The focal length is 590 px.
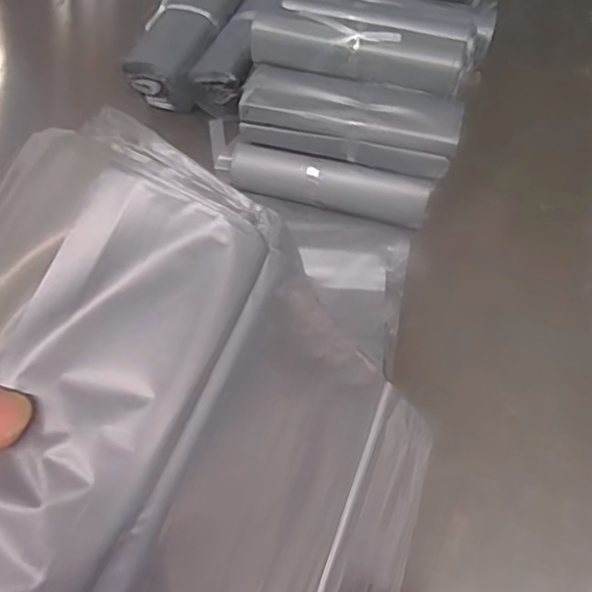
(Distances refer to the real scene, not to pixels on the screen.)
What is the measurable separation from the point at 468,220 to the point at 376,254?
0.419ft

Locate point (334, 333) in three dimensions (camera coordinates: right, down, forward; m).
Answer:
(0.018, 0.017, 0.274)

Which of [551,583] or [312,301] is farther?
[551,583]

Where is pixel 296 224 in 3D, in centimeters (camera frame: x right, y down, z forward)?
(0.1, -7.7, 63.1)

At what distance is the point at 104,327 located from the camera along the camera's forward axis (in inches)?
7.72

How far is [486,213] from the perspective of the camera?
27.03 inches

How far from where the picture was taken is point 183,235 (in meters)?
0.20

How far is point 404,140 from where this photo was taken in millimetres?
597

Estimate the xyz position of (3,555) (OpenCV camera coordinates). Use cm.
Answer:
(-8.1, 7.2, 17.5)

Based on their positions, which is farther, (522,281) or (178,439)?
(522,281)

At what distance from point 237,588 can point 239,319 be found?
0.11 m

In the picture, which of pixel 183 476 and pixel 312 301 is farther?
pixel 312 301

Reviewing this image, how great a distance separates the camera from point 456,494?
537mm

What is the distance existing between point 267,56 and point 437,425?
1.425 feet

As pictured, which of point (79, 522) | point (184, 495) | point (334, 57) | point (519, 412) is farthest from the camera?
point (334, 57)

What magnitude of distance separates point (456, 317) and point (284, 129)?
27.7 centimetres

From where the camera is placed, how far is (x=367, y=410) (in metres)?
0.31

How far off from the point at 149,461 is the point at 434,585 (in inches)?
16.28

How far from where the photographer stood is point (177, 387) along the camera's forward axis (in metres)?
0.20

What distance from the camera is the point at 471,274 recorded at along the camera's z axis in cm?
64.7

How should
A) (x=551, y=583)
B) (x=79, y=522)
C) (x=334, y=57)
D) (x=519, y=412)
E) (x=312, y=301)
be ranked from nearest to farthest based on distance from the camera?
1. (x=79, y=522)
2. (x=312, y=301)
3. (x=551, y=583)
4. (x=519, y=412)
5. (x=334, y=57)

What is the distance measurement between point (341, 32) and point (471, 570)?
1.765ft

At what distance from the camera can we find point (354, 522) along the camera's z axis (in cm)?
32.4
